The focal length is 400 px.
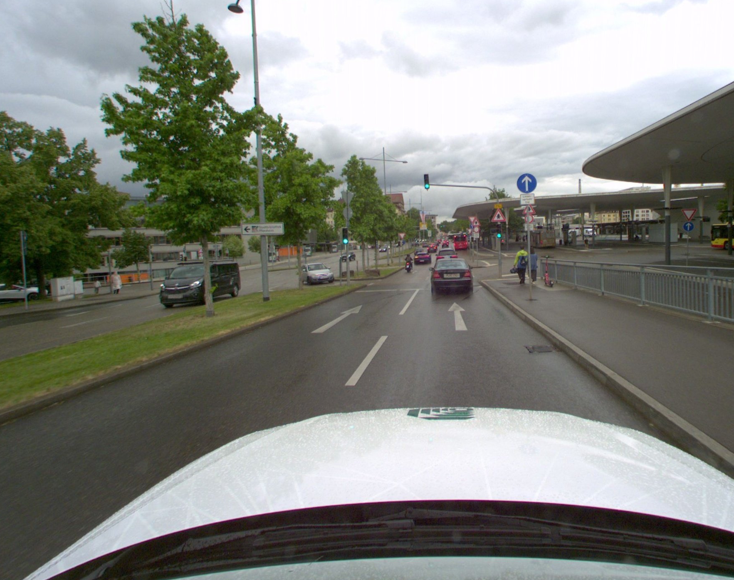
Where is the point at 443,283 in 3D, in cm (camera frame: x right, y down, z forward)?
(293, -23, 1493)

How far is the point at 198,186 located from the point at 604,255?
40.8m

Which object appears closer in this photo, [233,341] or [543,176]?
[233,341]

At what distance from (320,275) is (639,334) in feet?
75.1

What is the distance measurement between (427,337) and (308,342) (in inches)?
85.4

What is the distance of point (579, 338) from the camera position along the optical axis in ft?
20.1

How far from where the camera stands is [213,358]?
22.9ft

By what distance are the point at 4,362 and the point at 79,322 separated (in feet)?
32.4

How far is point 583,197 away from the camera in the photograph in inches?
2005

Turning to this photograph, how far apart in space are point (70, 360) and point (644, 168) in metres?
29.9

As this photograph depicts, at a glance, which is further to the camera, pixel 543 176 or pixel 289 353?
pixel 543 176

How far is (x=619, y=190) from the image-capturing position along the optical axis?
158 feet

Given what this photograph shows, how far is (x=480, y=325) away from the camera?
27.9 ft

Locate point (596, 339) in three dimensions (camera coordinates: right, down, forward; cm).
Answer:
(362, 79, 591)

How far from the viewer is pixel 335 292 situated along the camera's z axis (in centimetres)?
1768

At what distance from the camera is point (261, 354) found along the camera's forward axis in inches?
273

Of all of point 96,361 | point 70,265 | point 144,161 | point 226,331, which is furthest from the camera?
point 70,265

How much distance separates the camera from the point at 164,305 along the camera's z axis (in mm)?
22223

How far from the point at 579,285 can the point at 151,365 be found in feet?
41.5

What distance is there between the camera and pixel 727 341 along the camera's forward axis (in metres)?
5.05

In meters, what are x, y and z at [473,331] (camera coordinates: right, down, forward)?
(2.17, 0.82, 7.94)

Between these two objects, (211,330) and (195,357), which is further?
(211,330)

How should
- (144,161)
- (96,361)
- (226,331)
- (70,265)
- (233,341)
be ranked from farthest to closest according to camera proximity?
1. (70,265)
2. (144,161)
3. (226,331)
4. (233,341)
5. (96,361)
